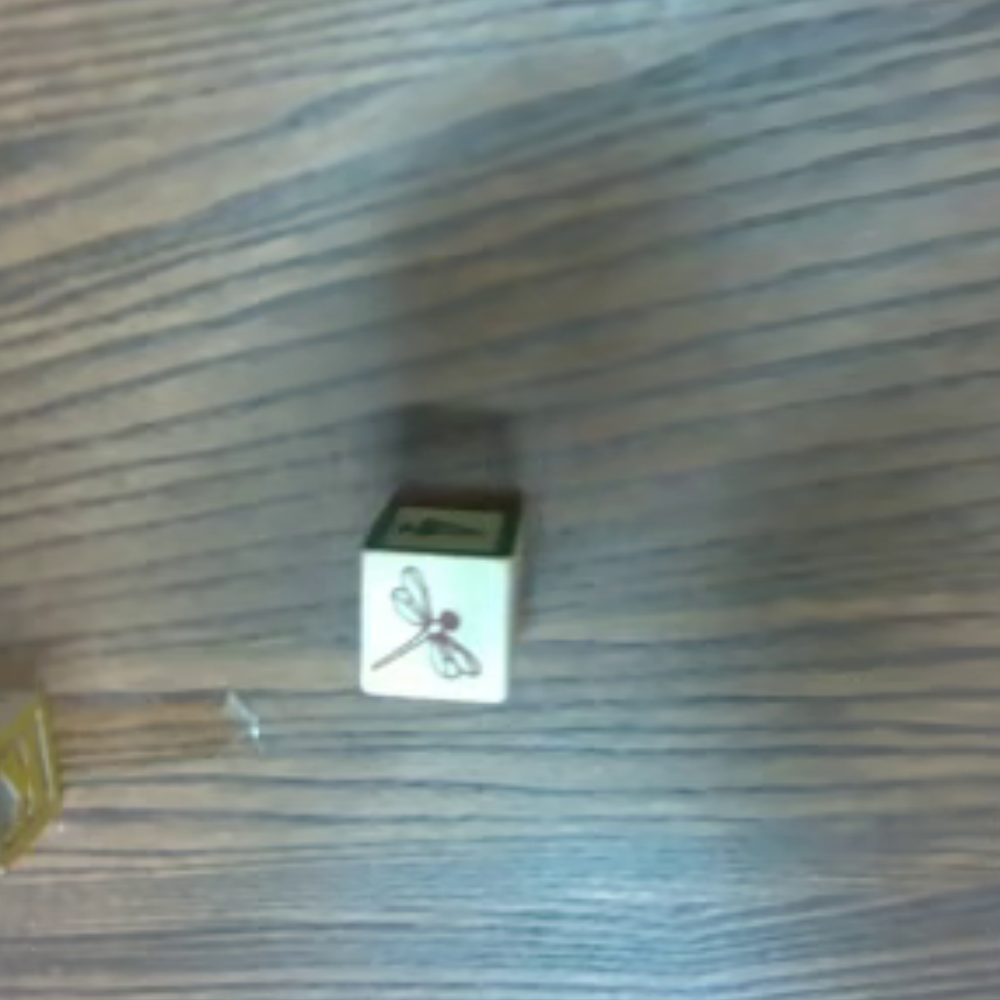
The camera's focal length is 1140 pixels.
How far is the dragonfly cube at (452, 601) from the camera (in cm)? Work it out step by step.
Physical size: about 3.0 cm
Edges: (361, 601), (515, 601)
Size in the image = 515 - 361 = 154 px
Depth = focal length * physical size / size in the image = 1140 * 3.0 / 154 = 22.2 cm
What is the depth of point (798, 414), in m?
0.23
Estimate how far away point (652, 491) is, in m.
0.24
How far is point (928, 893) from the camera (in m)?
0.25
